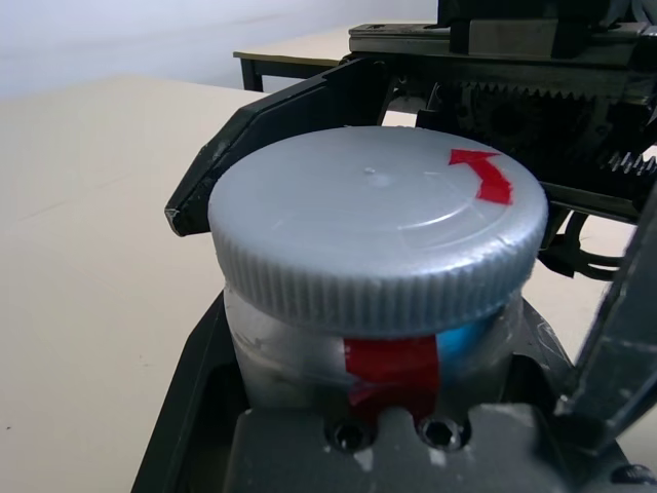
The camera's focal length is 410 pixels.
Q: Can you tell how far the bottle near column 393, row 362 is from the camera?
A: Roughly 7cm from the viewpoint.
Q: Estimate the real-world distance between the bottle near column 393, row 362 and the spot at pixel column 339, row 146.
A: About 5cm, straight-line.
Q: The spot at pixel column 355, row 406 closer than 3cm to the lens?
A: No.
